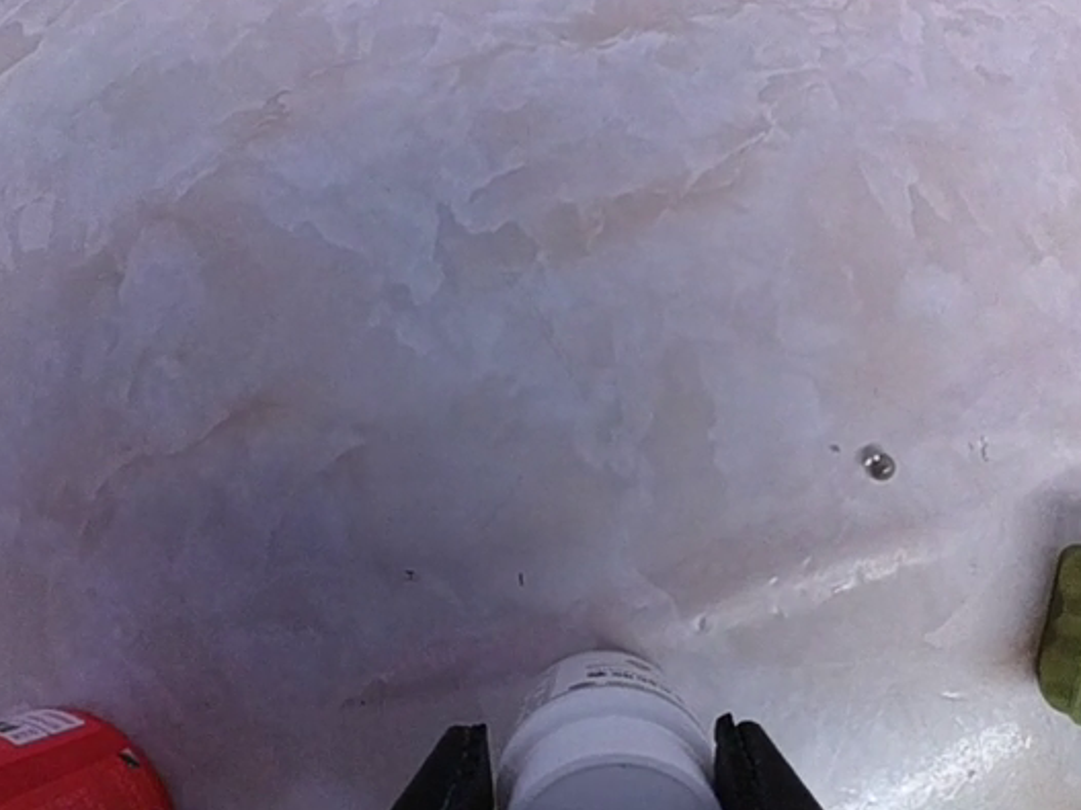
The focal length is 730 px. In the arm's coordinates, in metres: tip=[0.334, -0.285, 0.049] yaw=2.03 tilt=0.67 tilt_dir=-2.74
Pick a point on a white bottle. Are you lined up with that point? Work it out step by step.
White bottle: pixel (612, 776)
Going straight down, the gripper lands at: (602, 755)
Offset right in the picture ≈ 0.000 m
Offset up in the picture ≈ 0.003 m
Picture right, in the arm's axes = (cos(yaw), sin(yaw)) = (cos(2.03), sin(2.03)) = (-0.443, 0.896)
Picture up, in the arm's axes = (-sin(yaw), cos(yaw)) = (-0.896, -0.443)
Move = offset right × picture right + offset up × picture up = 0.000 × (-0.443, 0.896) + 0.003 × (-0.896, -0.443) = (-0.003, -0.001) m
Goal = tip + move = (0.334, -0.285) + (-0.003, -0.001) = (0.331, -0.286) m
Distance to move = √((-0.003)² + (-0.001)²) = 0.003 m
Lined up (within 0.02 m)? 0.003 < 0.02, so yes
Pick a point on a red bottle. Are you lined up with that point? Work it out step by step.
Red bottle: pixel (48, 806)
Going straight down, the gripper lands at: (602, 755)
Offset right in the picture ≈ -0.100 m
Offset up in the picture ≈ -0.022 m
Picture right, in the arm's axes = (cos(yaw), sin(yaw)) = (cos(2.03), sin(2.03)) = (-0.443, 0.896)
Picture up, in the arm's axes = (-sin(yaw), cos(yaw)) = (-0.896, -0.443)
Move = offset right × picture right + offset up × picture up = -0.100 × (-0.443, 0.896) + (-0.022) × (-0.896, -0.443) = (0.064, -0.080) m
Goal = tip + move = (0.334, -0.285) + (0.064, -0.080) = (0.398, -0.365) m
Distance to move = √(0.064² + (-0.080)²) = 0.102 m
Lined up (within 0.02 m)? 0.102 ≥ 0.02, so no
